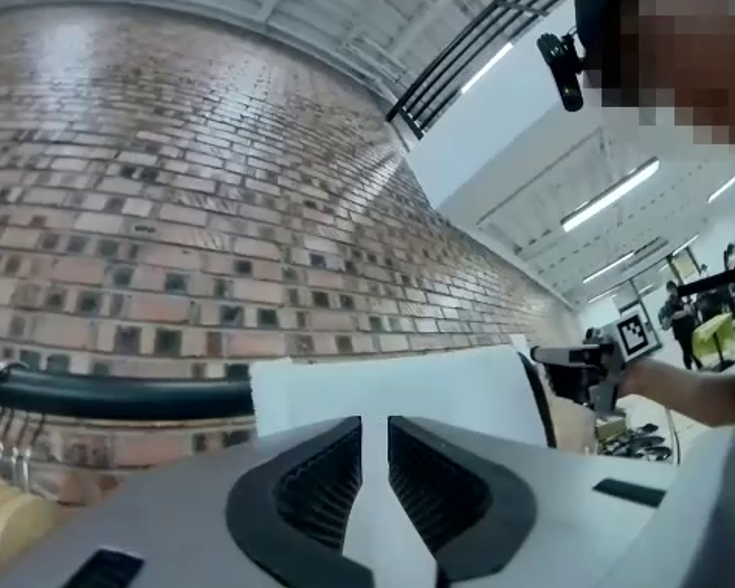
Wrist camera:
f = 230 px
(1) How distant is the surface at (385,320) from the surface at (425,188)? Measure in inches. Just the number.
Solution: 47.6
(2) What's the z-distance of the surface at (541,335) from the camera? Measure in inches. Just the number.
Solution: 69.8
(3) Estimate the distance between the camera and the surface at (211,245). Measure in inches. Just the number.
Solution: 18.6
